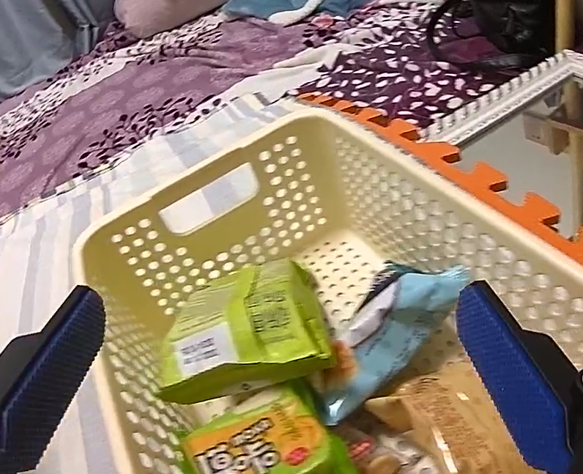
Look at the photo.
(1) Who is nearer to the camera, the spot at [218, 69] or the spot at [400, 289]? Use a full sentence.
Solution: Of the spot at [218, 69] and the spot at [400, 289], the one in front from the camera's view is the spot at [400, 289].
(2) The spot at [459, 1] vs the spot at [481, 339]: is the first one nearer the camera? Reply YES or NO.
Solution: NO
(3) Is the spot at [80, 228] farther from the camera than the spot at [293, 272]? Reply YES or NO.
Solution: YES
(4) How far away from the viewer does the spot at [67, 223] sit? Use a full sentence.
Solution: Measured from the camera, the spot at [67, 223] is 526 millimeters away.
(5) I want to know how far the spot at [481, 339] is from the spot at [400, 289]. Use a full sentence.
Solution: Taking depth into account, the spot at [481, 339] and the spot at [400, 289] are 127 millimeters apart.
